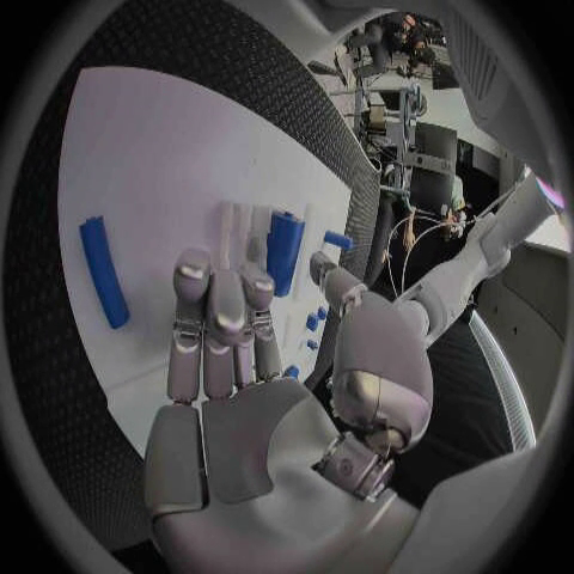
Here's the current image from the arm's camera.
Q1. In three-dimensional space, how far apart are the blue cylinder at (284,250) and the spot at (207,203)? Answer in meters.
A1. Somewhere around 0.069 meters.

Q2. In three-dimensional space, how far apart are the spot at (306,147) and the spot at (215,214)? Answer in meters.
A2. Somewhere around 0.133 meters.

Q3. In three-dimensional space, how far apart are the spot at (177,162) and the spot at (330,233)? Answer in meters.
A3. Somewhere around 0.205 meters.

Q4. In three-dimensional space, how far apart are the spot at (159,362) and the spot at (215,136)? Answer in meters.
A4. Somewhere around 0.148 meters.

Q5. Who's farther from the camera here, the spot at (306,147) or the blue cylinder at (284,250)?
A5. I'd go with the spot at (306,147).

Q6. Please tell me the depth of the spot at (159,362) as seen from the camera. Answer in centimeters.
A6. Around 10.2 centimeters.

